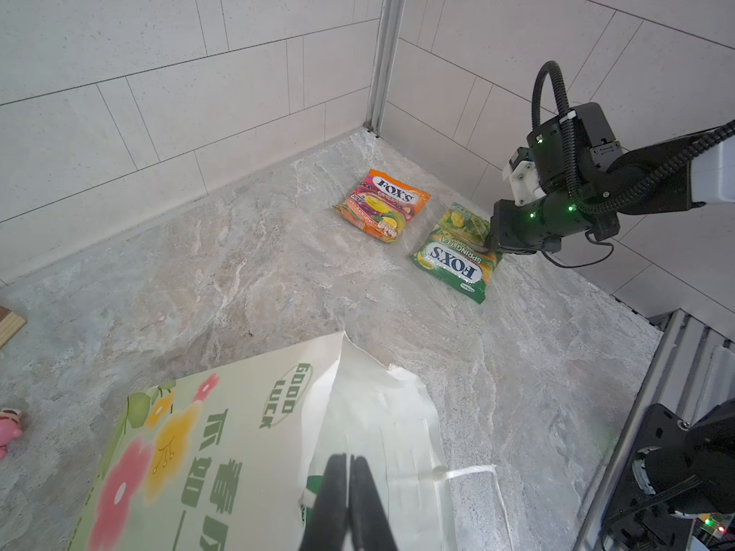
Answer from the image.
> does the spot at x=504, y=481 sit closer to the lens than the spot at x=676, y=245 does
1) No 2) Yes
2
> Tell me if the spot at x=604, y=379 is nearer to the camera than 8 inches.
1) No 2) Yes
1
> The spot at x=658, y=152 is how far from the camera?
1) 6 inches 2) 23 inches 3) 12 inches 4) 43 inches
3
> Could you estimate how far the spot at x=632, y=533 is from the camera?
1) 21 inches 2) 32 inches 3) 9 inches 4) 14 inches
4
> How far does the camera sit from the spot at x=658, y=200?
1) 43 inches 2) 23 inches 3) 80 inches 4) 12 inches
4
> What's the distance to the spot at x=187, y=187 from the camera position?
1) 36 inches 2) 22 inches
2
